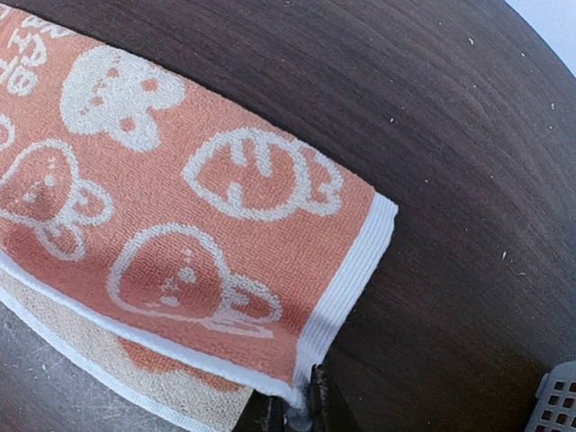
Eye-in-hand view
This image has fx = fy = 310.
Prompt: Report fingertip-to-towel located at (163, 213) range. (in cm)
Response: 8.1 centimeters away.

